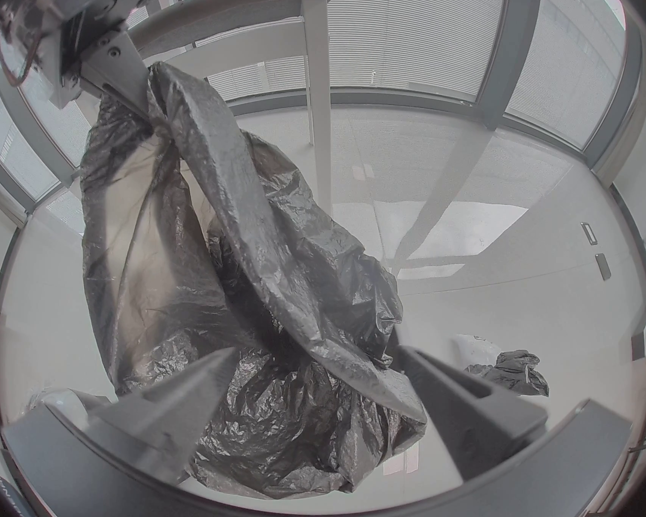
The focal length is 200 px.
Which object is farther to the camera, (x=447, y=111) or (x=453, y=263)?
(x=447, y=111)

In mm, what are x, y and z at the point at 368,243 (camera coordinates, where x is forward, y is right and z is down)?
(449, 106, -34)

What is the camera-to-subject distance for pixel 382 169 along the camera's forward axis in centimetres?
56.2

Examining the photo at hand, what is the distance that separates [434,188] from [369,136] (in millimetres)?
315

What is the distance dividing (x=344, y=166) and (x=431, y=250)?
0.353 meters

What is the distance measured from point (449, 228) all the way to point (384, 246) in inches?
7.84

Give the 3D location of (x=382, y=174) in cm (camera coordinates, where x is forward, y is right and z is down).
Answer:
(55.2, 18.2, -25.4)

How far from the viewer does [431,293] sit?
391 millimetres

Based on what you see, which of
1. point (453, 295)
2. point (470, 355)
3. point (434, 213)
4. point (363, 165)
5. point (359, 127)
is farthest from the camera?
point (359, 127)

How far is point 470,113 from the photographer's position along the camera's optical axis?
0.744 metres

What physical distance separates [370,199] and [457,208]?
26.0 cm

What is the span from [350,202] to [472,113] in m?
1.000

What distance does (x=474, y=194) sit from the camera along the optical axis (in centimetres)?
51.6

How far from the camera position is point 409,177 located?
1.793 ft

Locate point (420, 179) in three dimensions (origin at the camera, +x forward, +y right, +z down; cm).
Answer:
(54.3, 30.3, -24.1)

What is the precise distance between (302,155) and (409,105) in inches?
26.17

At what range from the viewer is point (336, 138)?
64.2 centimetres

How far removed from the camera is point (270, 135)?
66.3 centimetres

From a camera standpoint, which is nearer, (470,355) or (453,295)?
(470,355)

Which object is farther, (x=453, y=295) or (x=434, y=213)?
(x=434, y=213)

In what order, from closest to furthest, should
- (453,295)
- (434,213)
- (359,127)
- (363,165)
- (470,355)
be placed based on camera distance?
(470,355)
(453,295)
(434,213)
(363,165)
(359,127)

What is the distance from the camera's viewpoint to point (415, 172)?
55.5cm

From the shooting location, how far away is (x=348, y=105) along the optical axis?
2.529ft
